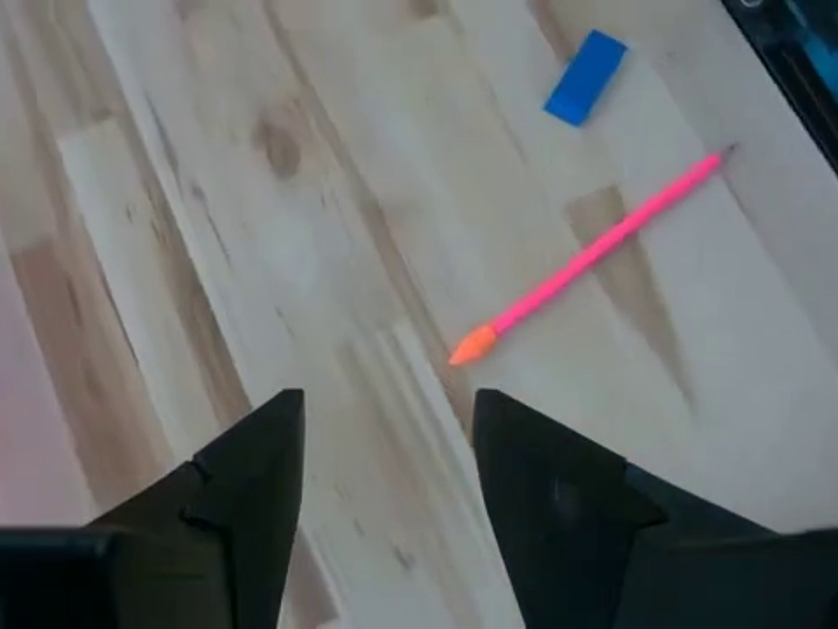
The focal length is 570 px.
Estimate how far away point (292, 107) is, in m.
0.30
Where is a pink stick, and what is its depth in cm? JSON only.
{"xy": [683, 186], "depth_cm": 28.2}
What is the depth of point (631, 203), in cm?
28.5
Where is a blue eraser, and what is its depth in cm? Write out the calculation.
Pixel: (594, 67)
Edges: (562, 118), (611, 37)
Size in pixels = √((611 − 562)² + (118 − 37)²) = 95 px
Real size ≈ 5.2 cm
Depth = focal length × real size / size in pixels = 570 × 5.2 / 95 = 31.2 cm
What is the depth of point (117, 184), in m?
0.30
